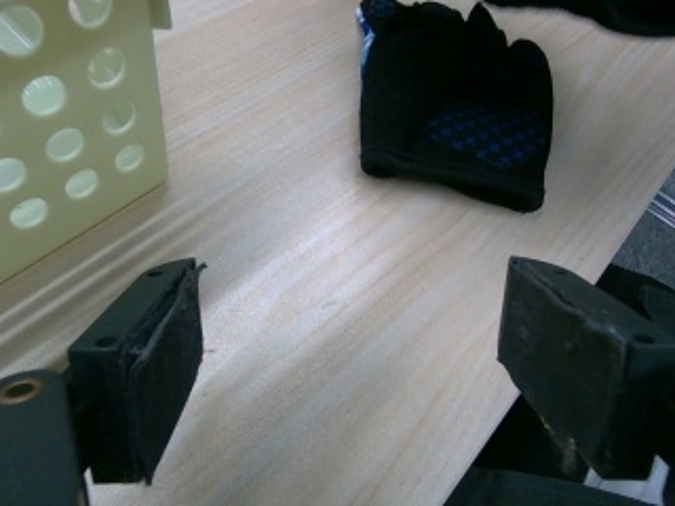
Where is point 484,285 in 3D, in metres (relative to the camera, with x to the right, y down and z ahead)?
(0.048, 0.011, 0.154)

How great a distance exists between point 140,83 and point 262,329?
0.241 feet

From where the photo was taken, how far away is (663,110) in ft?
0.74

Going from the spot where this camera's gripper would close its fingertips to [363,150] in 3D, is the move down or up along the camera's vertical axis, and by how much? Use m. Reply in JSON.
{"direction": "up", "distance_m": 0.044}

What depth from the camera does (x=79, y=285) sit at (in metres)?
0.13

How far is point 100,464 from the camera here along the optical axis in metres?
0.07

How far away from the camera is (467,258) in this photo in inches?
6.25

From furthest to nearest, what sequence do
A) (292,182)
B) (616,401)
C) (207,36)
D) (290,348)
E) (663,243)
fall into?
1. (663,243)
2. (207,36)
3. (292,182)
4. (290,348)
5. (616,401)

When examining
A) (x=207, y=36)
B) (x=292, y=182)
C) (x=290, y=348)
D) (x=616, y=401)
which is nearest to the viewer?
(x=616, y=401)

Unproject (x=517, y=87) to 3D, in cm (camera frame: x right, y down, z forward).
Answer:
(7.6, -7.0, 19.8)

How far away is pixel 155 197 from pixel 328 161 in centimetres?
6.3

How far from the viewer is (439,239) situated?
161 millimetres

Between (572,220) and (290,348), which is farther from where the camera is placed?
(572,220)

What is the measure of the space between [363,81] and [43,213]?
129 mm

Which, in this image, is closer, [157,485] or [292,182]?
[157,485]

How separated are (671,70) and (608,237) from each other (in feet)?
0.44

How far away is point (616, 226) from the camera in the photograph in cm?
18.0

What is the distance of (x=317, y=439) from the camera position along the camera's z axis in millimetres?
120

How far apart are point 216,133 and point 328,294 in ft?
0.25

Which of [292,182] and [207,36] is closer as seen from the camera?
[292,182]

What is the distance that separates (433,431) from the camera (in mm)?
126

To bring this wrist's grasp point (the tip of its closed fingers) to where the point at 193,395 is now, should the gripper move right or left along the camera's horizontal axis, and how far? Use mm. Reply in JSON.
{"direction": "left", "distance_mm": 43}

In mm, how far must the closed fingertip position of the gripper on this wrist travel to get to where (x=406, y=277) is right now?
41

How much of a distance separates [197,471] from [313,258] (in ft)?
0.23

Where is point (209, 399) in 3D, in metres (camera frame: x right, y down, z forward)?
(-0.034, 0.039, 0.120)

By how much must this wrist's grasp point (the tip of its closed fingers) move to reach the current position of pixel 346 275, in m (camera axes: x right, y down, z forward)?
(-0.001, 0.000, 0.033)

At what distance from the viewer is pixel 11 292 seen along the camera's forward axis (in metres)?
0.12
